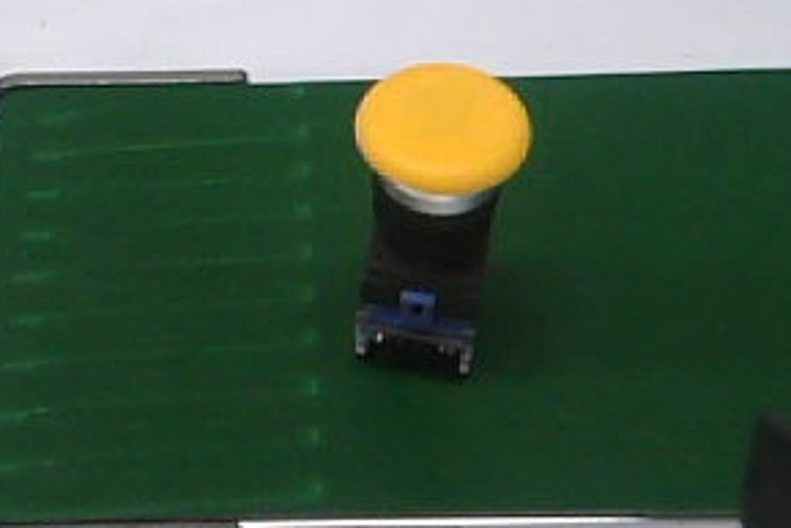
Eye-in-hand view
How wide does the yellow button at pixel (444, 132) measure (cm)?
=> roughly 3.8 centimetres
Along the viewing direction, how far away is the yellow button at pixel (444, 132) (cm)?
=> roughly 29.5 centimetres
